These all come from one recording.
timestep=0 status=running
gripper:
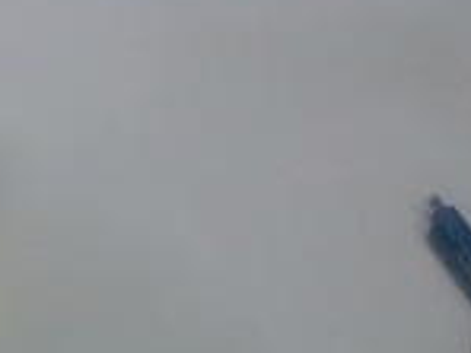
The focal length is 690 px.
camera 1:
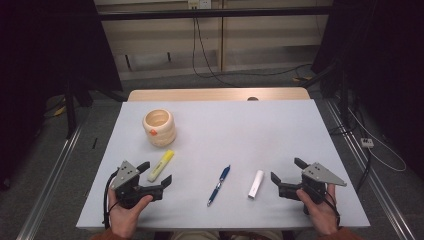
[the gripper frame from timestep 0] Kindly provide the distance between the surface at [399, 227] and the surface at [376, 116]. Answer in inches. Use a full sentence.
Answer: The straight-line distance between the surface at [399, 227] and the surface at [376, 116] is 3.8 inches.
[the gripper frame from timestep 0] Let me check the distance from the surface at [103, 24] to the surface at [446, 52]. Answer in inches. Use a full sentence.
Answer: The real-world distance between the surface at [103, 24] and the surface at [446, 52] is approximately 8.6 inches.
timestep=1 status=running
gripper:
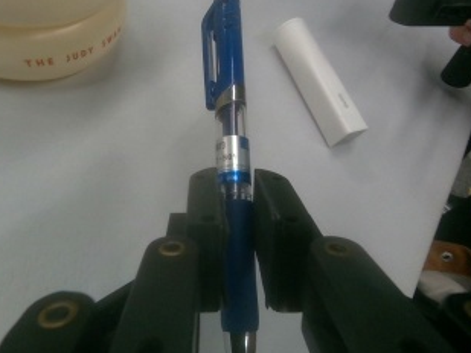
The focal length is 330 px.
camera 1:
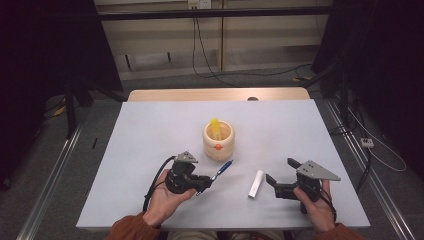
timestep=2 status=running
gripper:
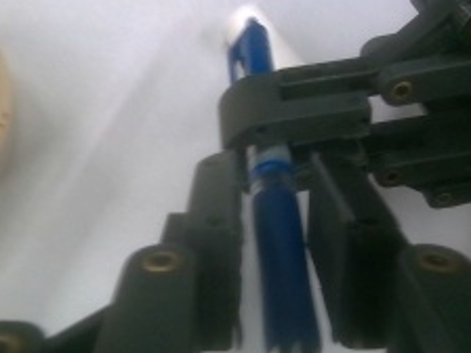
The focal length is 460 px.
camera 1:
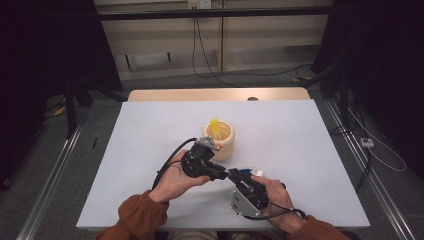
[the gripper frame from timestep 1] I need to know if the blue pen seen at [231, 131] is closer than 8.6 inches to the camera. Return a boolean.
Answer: True
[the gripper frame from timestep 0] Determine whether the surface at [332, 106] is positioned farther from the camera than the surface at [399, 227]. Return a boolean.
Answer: True
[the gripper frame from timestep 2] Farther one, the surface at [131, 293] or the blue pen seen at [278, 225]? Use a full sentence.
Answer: Comparing the blue pen seen at [278, 225] and the surface at [131, 293], the more distant object is the blue pen seen at [278, 225].
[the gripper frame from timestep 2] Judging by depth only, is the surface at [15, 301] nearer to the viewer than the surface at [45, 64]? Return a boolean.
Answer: True
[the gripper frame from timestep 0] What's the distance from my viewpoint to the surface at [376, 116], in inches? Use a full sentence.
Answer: The estimated depth of the surface at [376, 116] from the camera is 14.7 inches.
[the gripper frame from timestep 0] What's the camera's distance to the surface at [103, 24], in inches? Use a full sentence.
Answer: The surface at [103, 24] has a depth from the camera of 15.7 inches.
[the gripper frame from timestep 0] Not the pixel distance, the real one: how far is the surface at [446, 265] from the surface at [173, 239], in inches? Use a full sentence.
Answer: The distance from the surface at [446, 265] to the surface at [173, 239] is 4.2 inches.
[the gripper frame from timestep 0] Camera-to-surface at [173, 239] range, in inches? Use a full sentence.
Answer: The distance from the camera to the surface at [173, 239] comes out to 9.9 inches.
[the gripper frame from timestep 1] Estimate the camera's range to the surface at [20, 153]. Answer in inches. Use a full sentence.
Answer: In camera coordinates, the surface at [20, 153] has a depth of 5.5 inches.
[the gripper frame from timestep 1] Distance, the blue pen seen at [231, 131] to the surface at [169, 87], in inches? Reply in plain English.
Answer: Straight-line distance, the blue pen seen at [231, 131] to the surface at [169, 87]: 4.3 inches.
